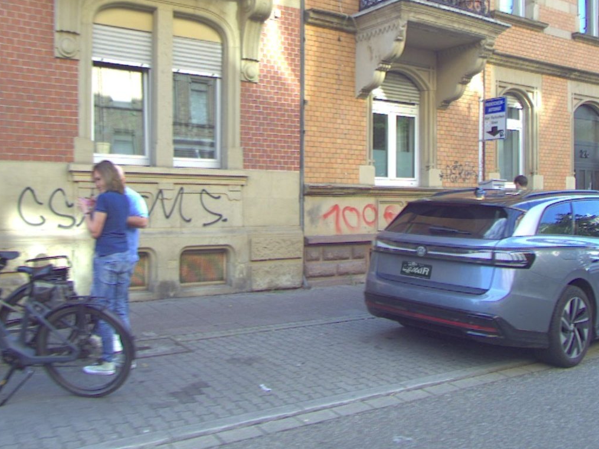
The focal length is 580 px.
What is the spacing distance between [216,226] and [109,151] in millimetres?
1785

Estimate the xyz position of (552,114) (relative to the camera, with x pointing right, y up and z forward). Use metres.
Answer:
(5.48, 2.33, 13.31)

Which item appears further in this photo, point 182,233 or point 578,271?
point 182,233

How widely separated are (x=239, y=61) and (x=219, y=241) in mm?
2541

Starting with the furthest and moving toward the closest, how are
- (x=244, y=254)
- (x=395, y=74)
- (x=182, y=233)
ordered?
(x=395, y=74) → (x=244, y=254) → (x=182, y=233)

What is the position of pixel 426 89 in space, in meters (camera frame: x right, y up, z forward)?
(2.27, 2.36, 10.75)

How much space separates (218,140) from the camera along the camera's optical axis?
836 centimetres

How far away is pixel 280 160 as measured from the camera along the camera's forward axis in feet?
28.9

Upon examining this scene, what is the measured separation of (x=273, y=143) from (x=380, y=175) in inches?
99.8

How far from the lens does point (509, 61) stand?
1224 centimetres

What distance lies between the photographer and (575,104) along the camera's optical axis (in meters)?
14.4

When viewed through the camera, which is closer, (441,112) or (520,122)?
(441,112)

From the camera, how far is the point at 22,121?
259 inches

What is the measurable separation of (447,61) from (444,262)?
20.4 feet

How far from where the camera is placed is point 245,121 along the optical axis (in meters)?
8.43

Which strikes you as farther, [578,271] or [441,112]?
[441,112]

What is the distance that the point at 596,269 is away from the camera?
5.76 m

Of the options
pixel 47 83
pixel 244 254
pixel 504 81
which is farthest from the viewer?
pixel 504 81

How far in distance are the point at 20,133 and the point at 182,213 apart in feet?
7.66

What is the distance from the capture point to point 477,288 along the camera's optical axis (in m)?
5.20

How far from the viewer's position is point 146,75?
767cm

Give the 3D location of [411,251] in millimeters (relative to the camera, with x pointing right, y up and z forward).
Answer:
(1026, -241, 5619)

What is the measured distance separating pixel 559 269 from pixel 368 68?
4.85 m
